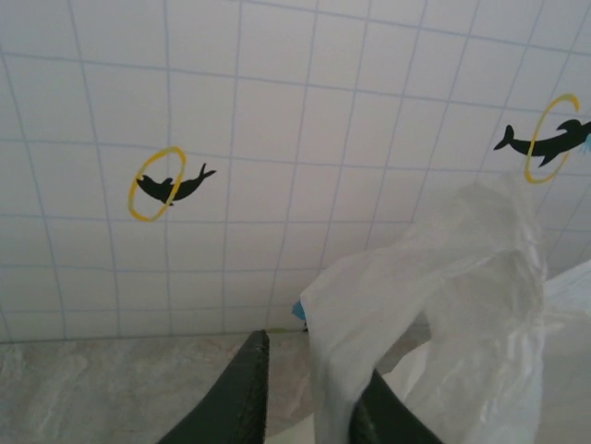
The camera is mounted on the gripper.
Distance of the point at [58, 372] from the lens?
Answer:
Roughly 18.3 inches from the viewpoint.
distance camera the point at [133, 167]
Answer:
The depth is 16.5 inches.
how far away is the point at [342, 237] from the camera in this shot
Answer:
The depth is 20.6 inches.
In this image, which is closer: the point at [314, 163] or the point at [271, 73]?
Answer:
the point at [271, 73]
